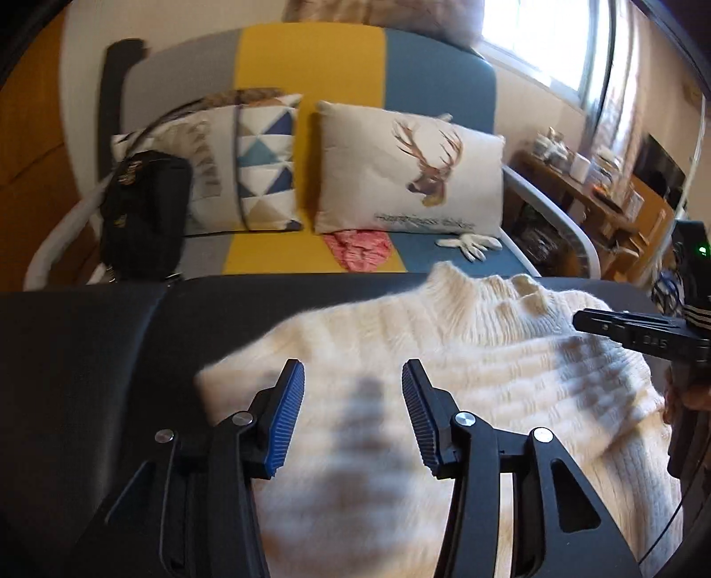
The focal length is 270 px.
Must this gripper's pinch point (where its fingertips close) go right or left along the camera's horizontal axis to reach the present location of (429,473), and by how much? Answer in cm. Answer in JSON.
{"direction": "right", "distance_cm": 3.8}

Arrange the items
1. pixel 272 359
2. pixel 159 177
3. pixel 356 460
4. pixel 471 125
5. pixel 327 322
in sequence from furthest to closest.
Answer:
pixel 471 125
pixel 159 177
pixel 327 322
pixel 272 359
pixel 356 460

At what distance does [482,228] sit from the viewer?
66.6 cm

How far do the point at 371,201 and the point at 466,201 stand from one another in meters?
0.247

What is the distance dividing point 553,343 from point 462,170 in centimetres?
53.8

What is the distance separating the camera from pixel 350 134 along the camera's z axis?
0.523 meters

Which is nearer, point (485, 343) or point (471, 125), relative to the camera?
point (485, 343)

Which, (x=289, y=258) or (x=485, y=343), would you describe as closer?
(x=485, y=343)

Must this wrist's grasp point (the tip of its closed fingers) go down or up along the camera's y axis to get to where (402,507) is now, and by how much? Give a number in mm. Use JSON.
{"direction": "down", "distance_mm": 61}

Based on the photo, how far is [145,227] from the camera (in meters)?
0.414

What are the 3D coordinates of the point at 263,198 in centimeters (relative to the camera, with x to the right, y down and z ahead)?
(-18.8, -21.0, 54.5)

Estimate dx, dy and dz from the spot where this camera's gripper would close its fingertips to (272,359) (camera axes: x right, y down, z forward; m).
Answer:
(-0.045, 0.002, 0.023)

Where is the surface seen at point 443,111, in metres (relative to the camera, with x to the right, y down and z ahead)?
(0.255, -0.505, 0.595)

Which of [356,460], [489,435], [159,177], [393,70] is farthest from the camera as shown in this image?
[393,70]

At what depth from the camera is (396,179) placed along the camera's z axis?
1.835 ft

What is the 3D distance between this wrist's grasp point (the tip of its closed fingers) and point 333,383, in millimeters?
20

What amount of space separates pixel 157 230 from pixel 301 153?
0.379 metres

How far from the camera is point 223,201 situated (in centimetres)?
52.5

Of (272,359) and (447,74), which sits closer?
(272,359)

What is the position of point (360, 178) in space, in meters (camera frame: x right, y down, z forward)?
(0.021, -0.255, 0.556)

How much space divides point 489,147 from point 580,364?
0.638 metres

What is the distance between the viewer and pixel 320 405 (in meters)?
0.132

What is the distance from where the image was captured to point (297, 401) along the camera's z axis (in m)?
0.105

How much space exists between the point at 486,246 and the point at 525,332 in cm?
53.5

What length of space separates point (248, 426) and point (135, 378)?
163 mm

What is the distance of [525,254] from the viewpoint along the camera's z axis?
3.356 ft

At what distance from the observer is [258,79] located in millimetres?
478
